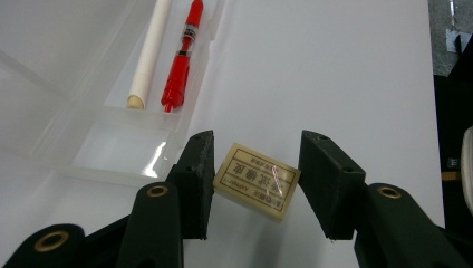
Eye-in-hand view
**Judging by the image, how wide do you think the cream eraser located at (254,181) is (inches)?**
1.2 inches

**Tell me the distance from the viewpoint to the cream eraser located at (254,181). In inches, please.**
3.7 inches

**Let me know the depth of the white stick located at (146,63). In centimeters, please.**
18.6 centimeters

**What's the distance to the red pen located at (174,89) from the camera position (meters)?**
0.165 meters

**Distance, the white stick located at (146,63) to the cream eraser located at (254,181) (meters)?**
0.139 meters

